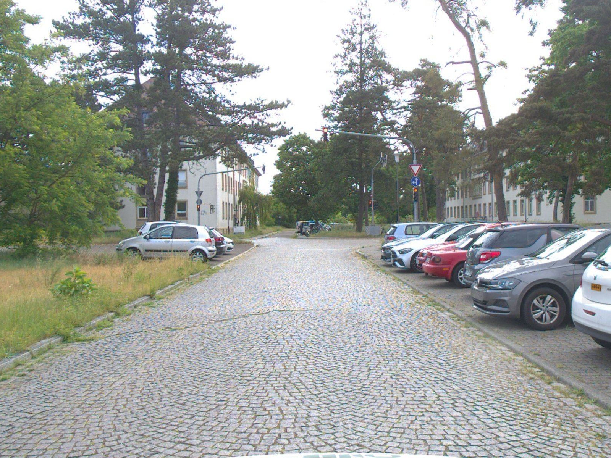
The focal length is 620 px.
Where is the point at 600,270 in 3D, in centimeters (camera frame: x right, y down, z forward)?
(335, 45, 694)

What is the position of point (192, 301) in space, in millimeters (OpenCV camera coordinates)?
(-2316, 1409, 12688)

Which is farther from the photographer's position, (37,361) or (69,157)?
(69,157)

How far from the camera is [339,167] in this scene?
2564 inches

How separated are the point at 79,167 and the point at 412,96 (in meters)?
47.3

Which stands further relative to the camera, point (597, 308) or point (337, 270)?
point (337, 270)

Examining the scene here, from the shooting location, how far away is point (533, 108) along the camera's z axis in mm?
24415

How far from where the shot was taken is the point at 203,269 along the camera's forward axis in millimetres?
20961

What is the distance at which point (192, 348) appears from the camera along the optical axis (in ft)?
25.1

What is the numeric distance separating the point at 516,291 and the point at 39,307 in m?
7.34

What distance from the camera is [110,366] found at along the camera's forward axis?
269 inches

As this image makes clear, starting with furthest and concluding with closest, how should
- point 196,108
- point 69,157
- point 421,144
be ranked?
point 421,144, point 196,108, point 69,157

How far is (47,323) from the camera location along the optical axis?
8.70 metres

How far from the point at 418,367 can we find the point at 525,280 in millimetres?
3208

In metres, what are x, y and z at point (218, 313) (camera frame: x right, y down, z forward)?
(-1.51, 1.39, 10.72)

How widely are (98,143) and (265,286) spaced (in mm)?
10358

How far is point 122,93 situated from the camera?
39.3 meters

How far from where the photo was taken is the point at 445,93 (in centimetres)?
4081

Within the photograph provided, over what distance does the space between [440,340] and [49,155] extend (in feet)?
57.6

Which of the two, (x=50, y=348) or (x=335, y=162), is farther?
(x=335, y=162)

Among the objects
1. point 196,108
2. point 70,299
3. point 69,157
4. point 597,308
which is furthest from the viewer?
point 196,108

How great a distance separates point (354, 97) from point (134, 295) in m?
53.8

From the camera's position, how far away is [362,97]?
63.9 metres
